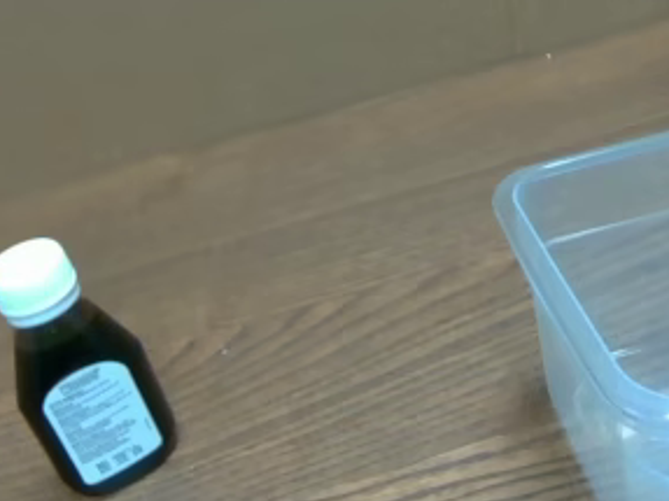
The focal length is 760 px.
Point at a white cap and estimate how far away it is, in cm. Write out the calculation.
Position in the image: (29, 273)
Opposite edges: (13, 248), (51, 318)
Size in the image = sqrt((51 - 13)**2 + (318 - 248)**2) = 80 px
Real size ~ 3.0 cm
Depth = focal length * real size / size in the image = 760 * 3.0 / 80 = 28.5 cm
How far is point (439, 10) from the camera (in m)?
0.598
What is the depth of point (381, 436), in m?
0.316
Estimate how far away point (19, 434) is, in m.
0.365
